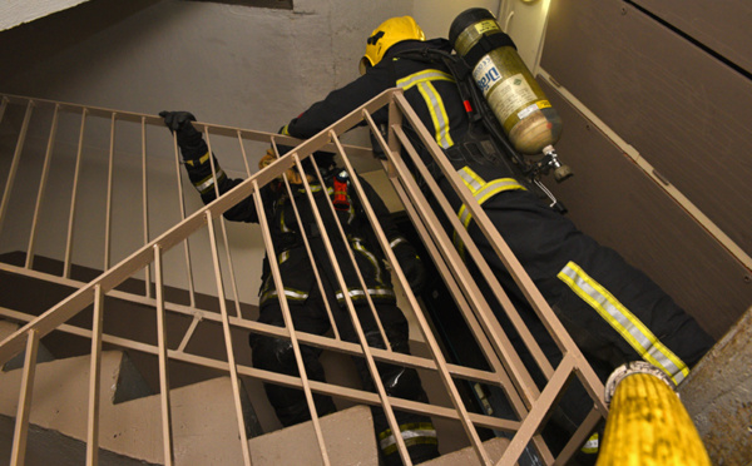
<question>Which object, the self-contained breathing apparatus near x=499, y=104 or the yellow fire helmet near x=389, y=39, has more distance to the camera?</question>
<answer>the yellow fire helmet</answer>
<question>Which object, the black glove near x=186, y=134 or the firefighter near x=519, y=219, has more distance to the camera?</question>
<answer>the black glove</answer>
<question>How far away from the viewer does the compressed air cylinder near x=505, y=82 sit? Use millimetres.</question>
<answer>around 1786mm</answer>
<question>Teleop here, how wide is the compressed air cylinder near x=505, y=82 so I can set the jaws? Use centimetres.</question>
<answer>around 16.8cm</answer>
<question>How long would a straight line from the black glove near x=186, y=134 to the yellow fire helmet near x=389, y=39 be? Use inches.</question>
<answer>around 33.8in</answer>
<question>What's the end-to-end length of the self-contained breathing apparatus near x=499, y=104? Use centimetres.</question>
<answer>around 74.4cm</answer>
